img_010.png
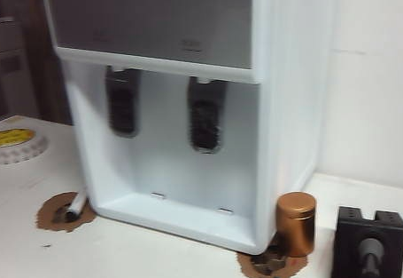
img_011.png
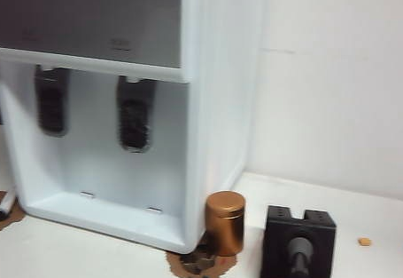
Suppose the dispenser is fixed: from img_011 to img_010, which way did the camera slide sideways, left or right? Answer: left
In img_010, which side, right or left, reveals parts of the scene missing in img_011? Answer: left
